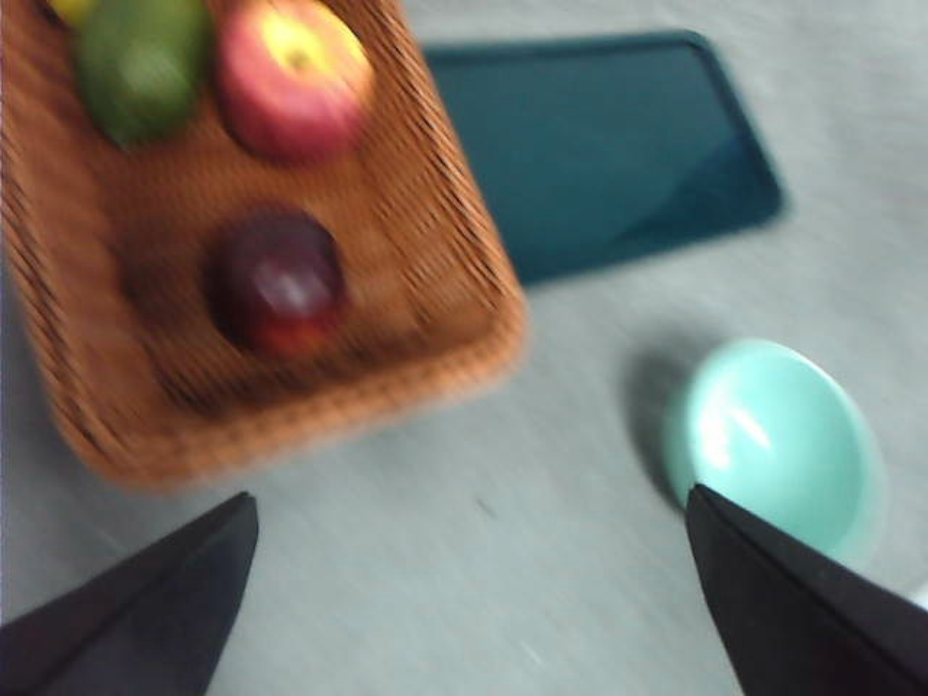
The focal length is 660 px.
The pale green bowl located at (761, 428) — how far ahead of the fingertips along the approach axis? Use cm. ~27.4 centimetres
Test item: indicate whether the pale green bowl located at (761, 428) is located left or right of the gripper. Right
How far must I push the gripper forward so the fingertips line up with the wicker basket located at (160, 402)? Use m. ~0.160 metres
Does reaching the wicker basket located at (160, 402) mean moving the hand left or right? Left
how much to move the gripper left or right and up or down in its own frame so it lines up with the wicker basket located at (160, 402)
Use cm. 14.0 centimetres to the left; 5.4 centimetres down
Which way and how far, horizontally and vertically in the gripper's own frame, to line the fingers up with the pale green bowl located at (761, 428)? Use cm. 18.3 centimetres to the right; 12.6 centimetres down
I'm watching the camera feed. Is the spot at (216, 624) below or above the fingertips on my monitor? Below
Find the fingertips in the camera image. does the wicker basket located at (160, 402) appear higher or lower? Higher
